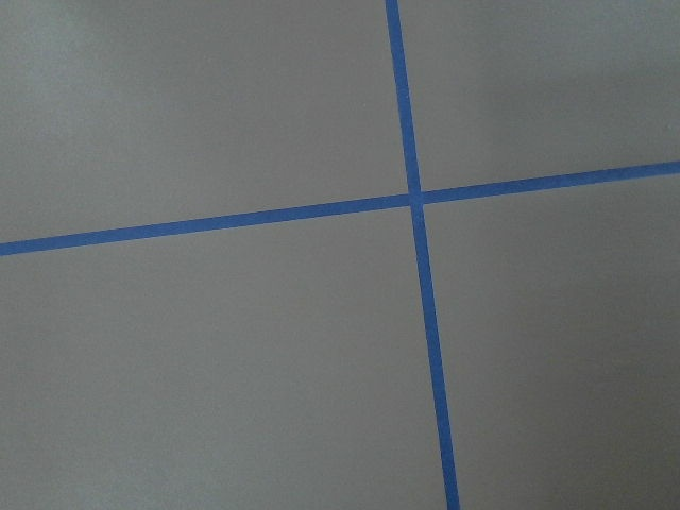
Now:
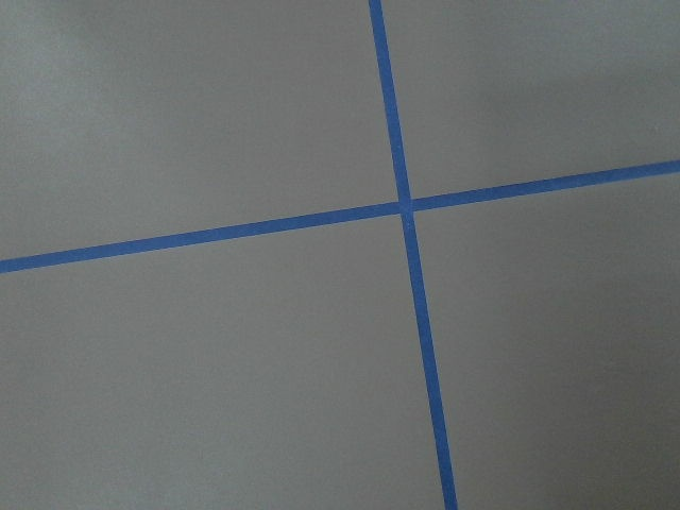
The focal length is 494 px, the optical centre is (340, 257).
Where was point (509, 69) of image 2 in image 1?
[523, 64]
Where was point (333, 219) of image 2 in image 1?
[342, 209]
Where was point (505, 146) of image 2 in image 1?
[516, 140]
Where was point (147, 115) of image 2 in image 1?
[156, 99]
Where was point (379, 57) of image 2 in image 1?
[393, 48]
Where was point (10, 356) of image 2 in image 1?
[12, 339]
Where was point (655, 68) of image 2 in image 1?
[668, 67]
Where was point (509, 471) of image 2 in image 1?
[511, 466]
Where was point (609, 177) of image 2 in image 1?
[619, 175]
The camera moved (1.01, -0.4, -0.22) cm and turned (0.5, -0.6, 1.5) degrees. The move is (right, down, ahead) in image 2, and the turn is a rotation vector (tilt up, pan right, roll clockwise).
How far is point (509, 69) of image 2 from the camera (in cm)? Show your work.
Match in image 1: (523, 64)
Lens distortion: small
Without the rotation = (523, 64) rotated by (-0.5, 0.6, -1.5) degrees = (523, 63)
Parallax in x = 523 − 509 = 14 px
Pixels from centre = 523 − 340 = 183 px
Depth = (focal length × move right − pixels from centre × move ahead) ÷ parallax = (494 × 1.01 − 183 × (-0.22)) ÷ 14 = (498.94 − (-40.26)) ÷ 14 = 539.2 ÷ 14 = 38.5 cm
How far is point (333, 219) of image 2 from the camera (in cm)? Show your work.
Match in image 1: (342, 209)
Lens distortion: small
Without the rotation = (342, 209) rotated by (-0.5, 0.6, -1.5) degrees = (346, 213)
Parallax in x = 346 − 333 = 13 px
Pixels from centre = 346 − 340 = 6 px
Depth = (focal length × move right − pixels from centre × move ahead) ÷ parallax = (494 × 1.01 − 6 × (-0.22)) ÷ 13 = (498.94 − (-1.32)) ÷ 13 = 500.26 ÷ 13 = 38.5 cm
